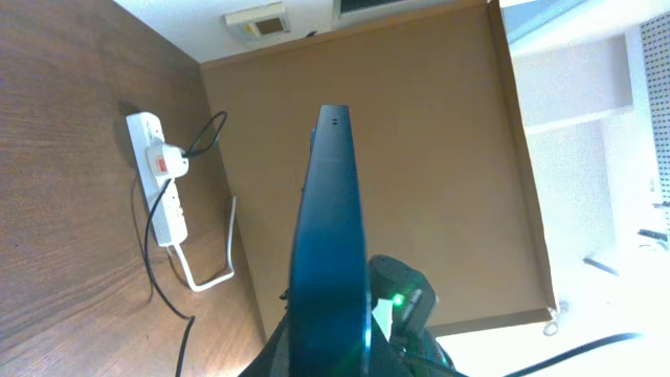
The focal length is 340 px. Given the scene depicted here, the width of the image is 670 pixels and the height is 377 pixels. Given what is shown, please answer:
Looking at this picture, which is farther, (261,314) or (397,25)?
(261,314)

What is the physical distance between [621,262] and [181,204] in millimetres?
2572

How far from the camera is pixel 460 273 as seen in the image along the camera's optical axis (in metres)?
0.889

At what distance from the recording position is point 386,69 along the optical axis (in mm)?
873

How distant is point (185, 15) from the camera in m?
0.628

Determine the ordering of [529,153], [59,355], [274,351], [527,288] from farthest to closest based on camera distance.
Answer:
[527,288], [529,153], [59,355], [274,351]

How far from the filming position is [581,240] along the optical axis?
6.930 ft

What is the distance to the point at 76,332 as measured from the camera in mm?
335

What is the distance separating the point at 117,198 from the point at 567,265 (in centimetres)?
248.8

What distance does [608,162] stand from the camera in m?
2.057

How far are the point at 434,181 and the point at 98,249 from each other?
72.7 cm

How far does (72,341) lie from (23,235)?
0.113m

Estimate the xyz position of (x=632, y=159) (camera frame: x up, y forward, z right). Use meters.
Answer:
(0.178, 2.030, 1.795)

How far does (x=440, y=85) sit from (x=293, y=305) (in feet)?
2.938

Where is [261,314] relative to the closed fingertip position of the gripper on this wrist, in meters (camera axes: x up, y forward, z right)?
(-0.320, 0.859, -0.208)

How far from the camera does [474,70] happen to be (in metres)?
0.857

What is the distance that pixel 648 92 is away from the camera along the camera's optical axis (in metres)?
1.766

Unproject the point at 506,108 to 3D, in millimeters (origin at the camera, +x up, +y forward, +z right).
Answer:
(205, 857, 432)

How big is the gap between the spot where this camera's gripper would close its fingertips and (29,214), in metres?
0.358

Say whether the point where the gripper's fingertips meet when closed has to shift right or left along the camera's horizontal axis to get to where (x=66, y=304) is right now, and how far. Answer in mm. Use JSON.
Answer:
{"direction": "left", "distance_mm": 263}

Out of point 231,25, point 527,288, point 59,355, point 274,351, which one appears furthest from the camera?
point 527,288

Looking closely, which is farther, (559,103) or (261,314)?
(559,103)

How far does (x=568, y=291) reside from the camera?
7.059ft

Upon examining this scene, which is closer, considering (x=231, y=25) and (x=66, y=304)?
(x=66, y=304)

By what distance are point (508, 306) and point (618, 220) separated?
1.773 metres

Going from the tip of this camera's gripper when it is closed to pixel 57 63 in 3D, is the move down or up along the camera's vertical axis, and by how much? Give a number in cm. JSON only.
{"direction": "up", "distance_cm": 17.8}

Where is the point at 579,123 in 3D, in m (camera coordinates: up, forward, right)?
(0.400, 2.037, 1.476)
